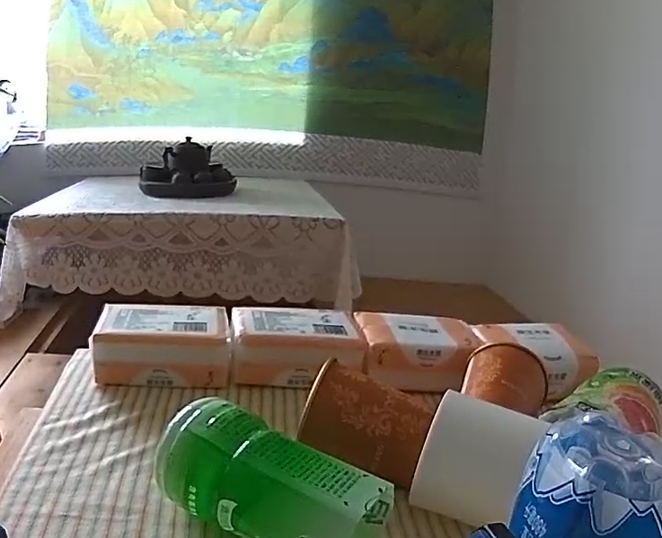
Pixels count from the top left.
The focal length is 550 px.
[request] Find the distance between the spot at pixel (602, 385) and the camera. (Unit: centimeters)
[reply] around 34.3 centimeters
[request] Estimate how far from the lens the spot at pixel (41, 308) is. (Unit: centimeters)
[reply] around 134.2 centimeters
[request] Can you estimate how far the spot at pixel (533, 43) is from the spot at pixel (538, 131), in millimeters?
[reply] around 307 millimeters
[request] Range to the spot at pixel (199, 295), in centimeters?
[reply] around 112.2 centimeters
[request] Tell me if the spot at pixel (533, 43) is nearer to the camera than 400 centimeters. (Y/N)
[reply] Y
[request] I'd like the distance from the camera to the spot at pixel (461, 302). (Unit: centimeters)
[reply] around 178.5 centimeters
